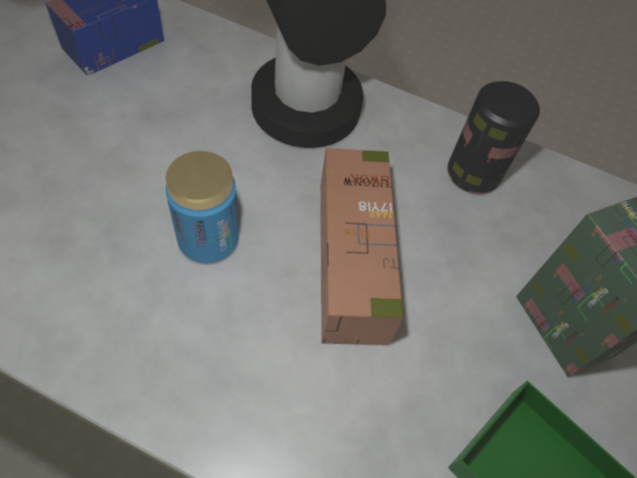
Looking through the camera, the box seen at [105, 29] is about 69.4 cm away.
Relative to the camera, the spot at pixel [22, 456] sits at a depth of 107.6 cm.
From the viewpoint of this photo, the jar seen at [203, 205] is 51.0 cm away.
